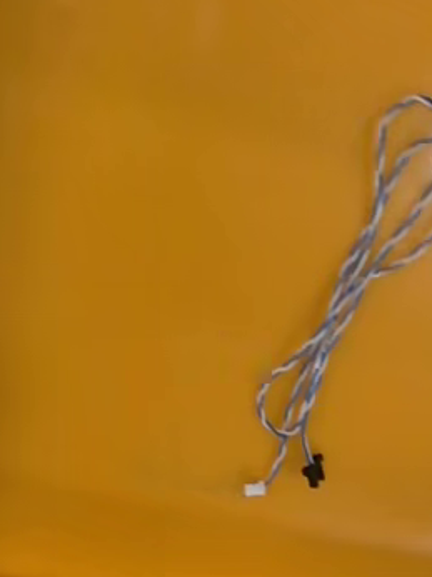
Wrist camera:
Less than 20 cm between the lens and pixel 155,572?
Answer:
Nope
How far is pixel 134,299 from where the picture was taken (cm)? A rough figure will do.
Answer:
Pixel 134,299 sits about 25 cm away.
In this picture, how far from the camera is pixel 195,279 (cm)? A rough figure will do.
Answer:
Approximately 25 cm.
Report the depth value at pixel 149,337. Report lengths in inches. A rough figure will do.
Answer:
It's about 10 in away.
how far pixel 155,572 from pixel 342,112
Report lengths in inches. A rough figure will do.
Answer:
About 8 in apart.
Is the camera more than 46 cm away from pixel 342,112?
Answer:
Nope
